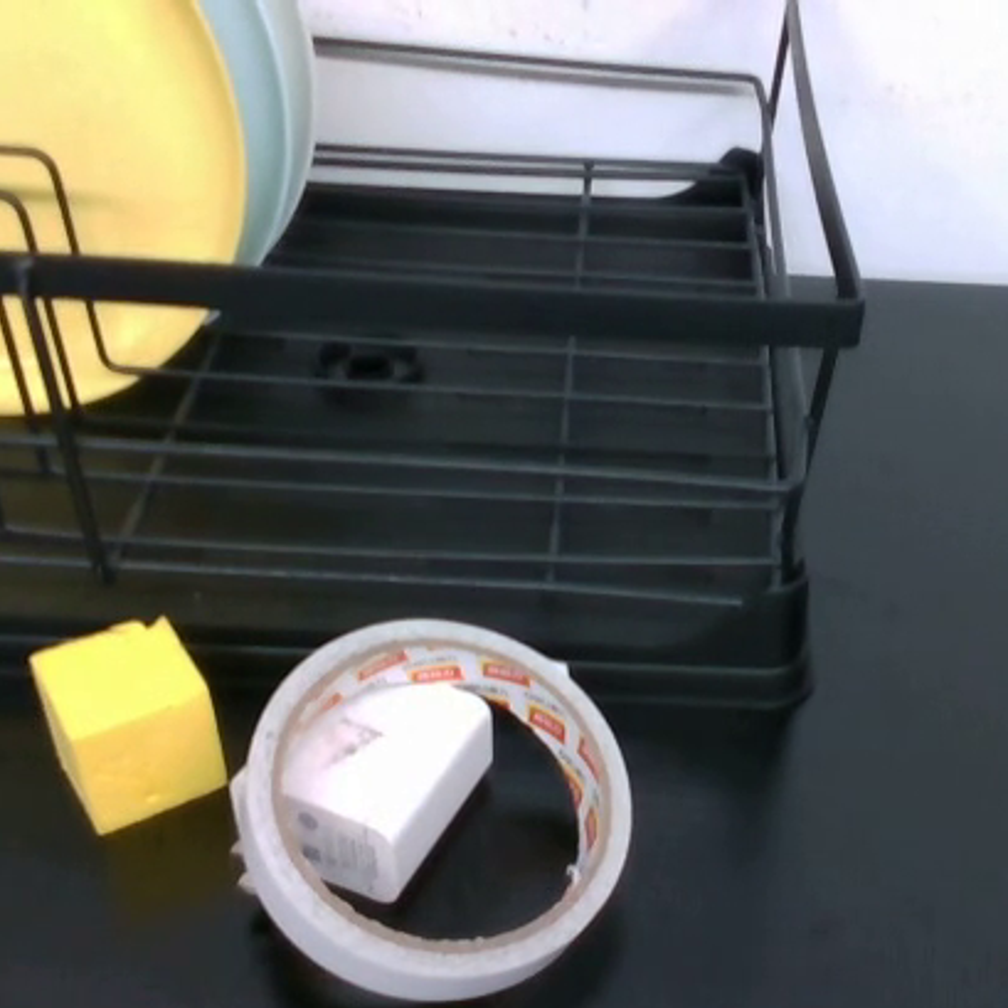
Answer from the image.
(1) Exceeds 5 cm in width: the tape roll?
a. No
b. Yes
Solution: b
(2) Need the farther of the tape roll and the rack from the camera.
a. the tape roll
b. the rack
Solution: b
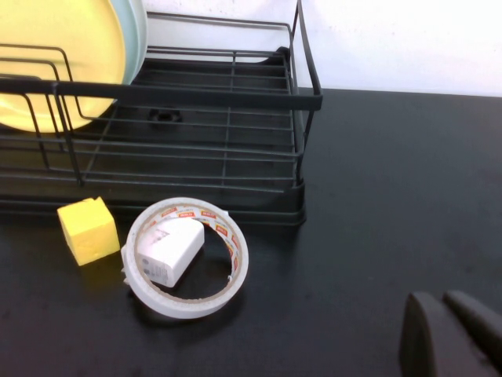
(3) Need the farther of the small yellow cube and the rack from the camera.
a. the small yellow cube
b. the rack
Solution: b
